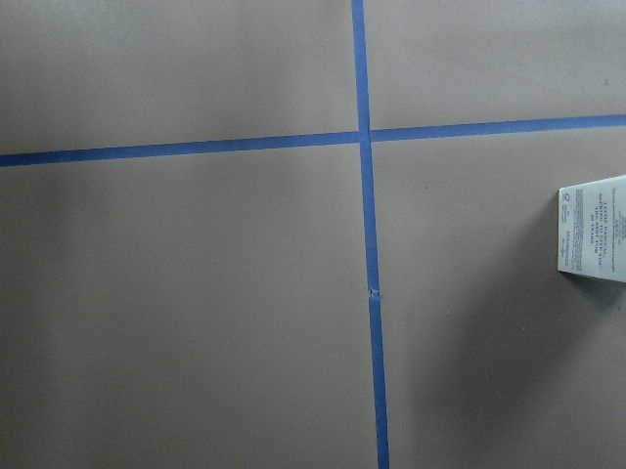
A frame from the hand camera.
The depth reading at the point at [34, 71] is 38.7 centimetres.
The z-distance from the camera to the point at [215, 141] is 38.6 centimetres.
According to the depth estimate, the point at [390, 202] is 38.4 centimetres from the camera.
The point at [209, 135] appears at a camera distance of 38.6 centimetres.
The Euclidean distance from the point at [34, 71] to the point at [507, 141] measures 40.5 centimetres.
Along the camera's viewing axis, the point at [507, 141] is 38.1 centimetres out.
